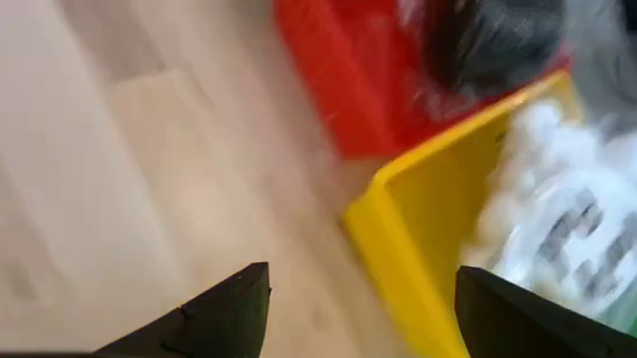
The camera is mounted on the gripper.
Moving forward 17 cm, would the gripper's fingertips go farther than the wrapped black disc near [502, 34]? (Y/N) -> Y
Consider the wrapped black disc near [502, 34]. Is the red tray near [360, 81] to its right or its left in the image? -> left
